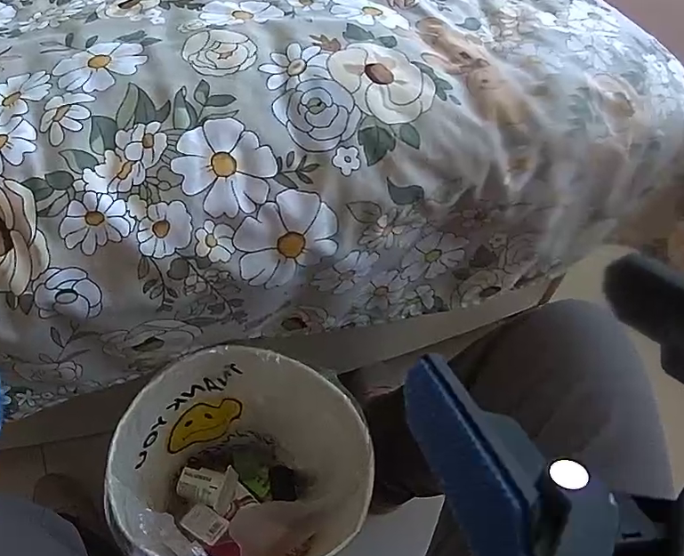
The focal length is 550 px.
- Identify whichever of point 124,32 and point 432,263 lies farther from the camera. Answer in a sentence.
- Point 432,263, it's more distant.
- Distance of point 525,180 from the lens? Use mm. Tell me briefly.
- Somewhere near 477 millimetres.
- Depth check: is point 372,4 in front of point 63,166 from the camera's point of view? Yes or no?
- No
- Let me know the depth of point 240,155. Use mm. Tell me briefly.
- About 385 millimetres.
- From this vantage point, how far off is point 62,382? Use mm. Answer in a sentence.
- The depth is 446 millimetres.
